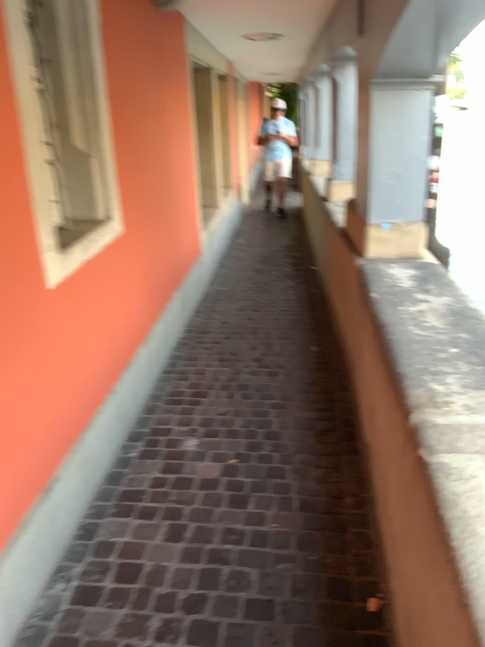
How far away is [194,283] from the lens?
15.5ft

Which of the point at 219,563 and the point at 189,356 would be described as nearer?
the point at 219,563

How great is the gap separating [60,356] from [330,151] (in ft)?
11.2

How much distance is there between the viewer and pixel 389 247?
2.88 metres

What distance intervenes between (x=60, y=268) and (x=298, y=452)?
4.18 ft

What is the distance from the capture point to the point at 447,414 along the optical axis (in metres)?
1.40

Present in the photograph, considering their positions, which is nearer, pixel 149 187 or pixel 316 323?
pixel 149 187

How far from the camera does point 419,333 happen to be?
191 centimetres

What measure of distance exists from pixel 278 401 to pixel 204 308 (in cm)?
154

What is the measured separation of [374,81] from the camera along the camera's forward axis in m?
2.56

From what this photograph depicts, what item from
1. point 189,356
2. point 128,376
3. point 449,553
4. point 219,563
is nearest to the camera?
point 449,553

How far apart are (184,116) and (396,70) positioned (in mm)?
2140

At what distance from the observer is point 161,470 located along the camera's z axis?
2322 mm

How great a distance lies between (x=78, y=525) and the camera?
2.01 metres

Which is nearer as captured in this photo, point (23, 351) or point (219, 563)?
point (23, 351)

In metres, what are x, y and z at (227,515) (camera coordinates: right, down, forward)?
(-0.06, 0.73, 2.04)

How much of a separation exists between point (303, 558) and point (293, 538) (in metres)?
0.10

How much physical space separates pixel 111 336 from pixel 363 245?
138cm

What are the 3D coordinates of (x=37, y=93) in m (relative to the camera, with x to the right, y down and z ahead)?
(-0.82, -0.91, 2.15)

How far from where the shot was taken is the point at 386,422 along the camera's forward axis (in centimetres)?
159

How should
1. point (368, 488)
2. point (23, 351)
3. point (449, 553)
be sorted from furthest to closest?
point (368, 488) → point (23, 351) → point (449, 553)

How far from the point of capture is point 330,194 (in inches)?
178

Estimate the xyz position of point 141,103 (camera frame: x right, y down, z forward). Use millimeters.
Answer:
(-559, -1194, 2973)
